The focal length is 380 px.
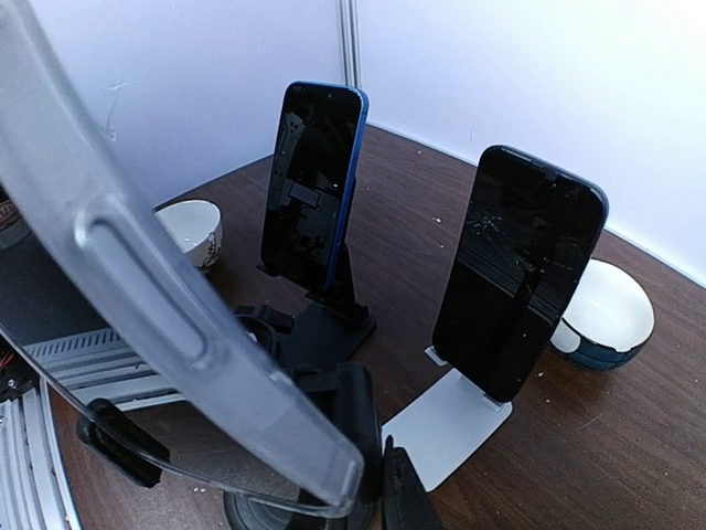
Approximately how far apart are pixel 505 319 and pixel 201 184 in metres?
0.637

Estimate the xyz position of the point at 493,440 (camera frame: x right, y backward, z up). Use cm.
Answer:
(11.0, -26.9, -14.5)

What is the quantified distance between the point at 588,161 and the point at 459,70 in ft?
0.896

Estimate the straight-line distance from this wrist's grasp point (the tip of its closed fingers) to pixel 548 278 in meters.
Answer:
0.132

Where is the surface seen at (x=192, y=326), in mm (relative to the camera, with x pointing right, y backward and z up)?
(-24, -51, -9)

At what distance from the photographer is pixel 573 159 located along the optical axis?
495 millimetres

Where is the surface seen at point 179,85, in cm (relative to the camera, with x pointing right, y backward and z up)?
(-31.0, -54.7, 30.5)

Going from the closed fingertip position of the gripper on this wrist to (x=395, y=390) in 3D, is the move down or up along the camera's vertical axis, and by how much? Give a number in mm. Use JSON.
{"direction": "down", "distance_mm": 57}

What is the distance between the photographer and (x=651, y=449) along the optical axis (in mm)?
234

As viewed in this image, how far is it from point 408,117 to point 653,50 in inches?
19.47

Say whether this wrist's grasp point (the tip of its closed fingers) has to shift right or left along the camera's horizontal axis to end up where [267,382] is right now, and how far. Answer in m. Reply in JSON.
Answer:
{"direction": "left", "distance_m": 0.017}

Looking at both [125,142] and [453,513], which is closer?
[453,513]

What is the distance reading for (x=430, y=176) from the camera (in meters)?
0.592

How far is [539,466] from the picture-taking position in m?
0.246

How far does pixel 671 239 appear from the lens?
41.1 cm

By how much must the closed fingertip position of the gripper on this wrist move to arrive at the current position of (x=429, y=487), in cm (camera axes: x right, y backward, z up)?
(5.1, -14.9, -11.2)

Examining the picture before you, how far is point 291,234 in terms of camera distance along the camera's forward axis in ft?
0.933

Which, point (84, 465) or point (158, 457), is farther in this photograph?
point (84, 465)

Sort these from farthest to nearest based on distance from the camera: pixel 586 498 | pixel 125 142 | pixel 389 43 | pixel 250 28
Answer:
pixel 389 43 > pixel 250 28 > pixel 125 142 > pixel 586 498

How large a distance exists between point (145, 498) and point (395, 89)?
78.5 centimetres

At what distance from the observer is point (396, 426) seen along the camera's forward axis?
280 mm

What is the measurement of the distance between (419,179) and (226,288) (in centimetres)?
34.4

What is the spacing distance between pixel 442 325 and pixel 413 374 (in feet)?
0.334

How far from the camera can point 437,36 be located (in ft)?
1.905

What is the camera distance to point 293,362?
0.331 m

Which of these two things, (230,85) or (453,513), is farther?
(230,85)

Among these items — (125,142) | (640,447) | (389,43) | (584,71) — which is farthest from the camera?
(389,43)
